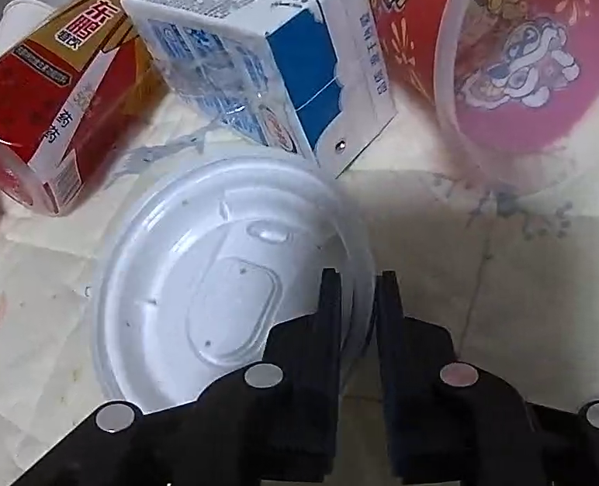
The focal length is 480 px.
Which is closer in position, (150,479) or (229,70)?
(150,479)

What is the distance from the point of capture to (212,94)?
17.9 centimetres

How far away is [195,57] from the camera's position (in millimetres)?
162

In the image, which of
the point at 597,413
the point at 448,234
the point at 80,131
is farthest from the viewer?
the point at 80,131

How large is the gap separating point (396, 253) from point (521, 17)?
9.9cm

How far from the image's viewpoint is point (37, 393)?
0.162 m

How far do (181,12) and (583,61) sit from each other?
0.465ft

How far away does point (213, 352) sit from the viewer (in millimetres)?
143

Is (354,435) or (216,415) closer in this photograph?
(216,415)

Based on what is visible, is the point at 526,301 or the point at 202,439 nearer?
the point at 202,439

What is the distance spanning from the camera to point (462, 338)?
4.84 inches

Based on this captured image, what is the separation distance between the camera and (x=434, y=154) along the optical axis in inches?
6.19

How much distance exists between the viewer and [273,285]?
14.6 cm

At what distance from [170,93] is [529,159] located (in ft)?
0.584

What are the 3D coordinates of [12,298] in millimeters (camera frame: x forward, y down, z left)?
(195, 31, 135)

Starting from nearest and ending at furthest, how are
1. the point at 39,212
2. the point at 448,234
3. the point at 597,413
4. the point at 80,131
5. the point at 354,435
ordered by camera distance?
1. the point at 597,413
2. the point at 354,435
3. the point at 448,234
4. the point at 80,131
5. the point at 39,212

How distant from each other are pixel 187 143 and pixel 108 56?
54 mm

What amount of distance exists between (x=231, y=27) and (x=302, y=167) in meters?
0.047

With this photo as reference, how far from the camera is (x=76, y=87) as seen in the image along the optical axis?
17.8 cm

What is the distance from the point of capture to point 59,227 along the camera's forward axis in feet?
0.684

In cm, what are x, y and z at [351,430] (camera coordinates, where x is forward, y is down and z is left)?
(12.1, 5.1, -1.3)

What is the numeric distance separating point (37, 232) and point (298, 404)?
18.7cm

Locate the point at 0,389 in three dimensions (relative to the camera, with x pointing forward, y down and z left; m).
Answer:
(0.169, 0.067, 0.128)
